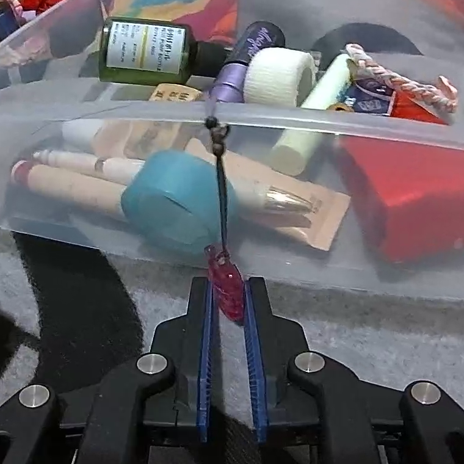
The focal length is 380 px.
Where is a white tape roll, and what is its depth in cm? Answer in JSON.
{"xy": [279, 77], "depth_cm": 16.5}
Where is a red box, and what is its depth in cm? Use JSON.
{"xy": [422, 201], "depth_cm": 8.2}
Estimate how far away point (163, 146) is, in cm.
9.1
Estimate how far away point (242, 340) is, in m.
0.119
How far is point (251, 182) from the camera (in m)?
0.093
